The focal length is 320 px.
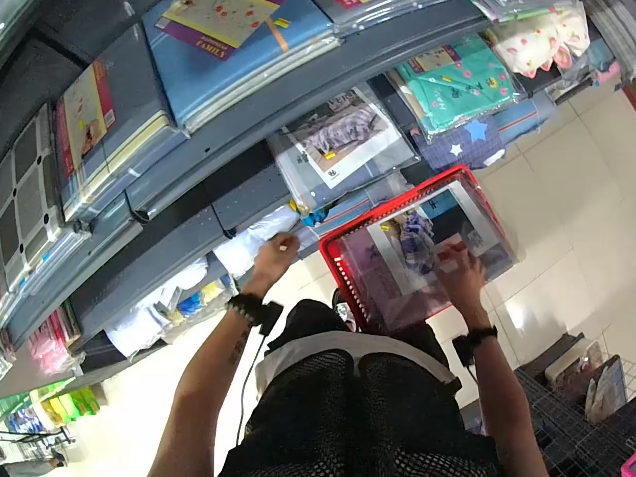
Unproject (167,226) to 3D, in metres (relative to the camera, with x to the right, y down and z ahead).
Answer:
(-0.385, -0.030, 0.738)

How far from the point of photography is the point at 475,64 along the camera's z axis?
61.4 centimetres

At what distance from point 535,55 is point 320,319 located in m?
1.022

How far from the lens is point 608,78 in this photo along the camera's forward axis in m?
1.126

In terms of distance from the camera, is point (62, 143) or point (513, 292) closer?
point (62, 143)

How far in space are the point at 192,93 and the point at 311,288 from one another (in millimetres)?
1241

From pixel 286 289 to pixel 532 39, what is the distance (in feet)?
4.565

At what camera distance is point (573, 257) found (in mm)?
1420

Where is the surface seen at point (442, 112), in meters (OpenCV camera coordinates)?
(0.279, -0.284, 0.628)

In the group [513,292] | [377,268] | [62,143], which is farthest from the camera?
[513,292]

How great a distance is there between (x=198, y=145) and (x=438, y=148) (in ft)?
2.477

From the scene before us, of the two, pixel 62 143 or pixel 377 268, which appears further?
pixel 377 268

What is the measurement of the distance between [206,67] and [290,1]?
0.149 m

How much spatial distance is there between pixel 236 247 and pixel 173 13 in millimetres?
757

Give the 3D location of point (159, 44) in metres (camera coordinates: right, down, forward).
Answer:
(-0.249, -0.301, 0.375)

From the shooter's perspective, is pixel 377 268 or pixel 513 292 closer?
pixel 377 268

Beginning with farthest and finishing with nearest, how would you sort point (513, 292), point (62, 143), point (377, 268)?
point (513, 292) → point (377, 268) → point (62, 143)

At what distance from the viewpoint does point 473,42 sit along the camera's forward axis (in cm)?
62.3

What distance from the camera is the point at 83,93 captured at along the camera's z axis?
1.295ft

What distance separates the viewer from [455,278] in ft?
2.065

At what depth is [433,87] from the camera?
2.021 feet

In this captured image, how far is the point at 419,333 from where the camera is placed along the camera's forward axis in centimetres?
83.6

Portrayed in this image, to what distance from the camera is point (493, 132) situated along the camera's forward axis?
899mm
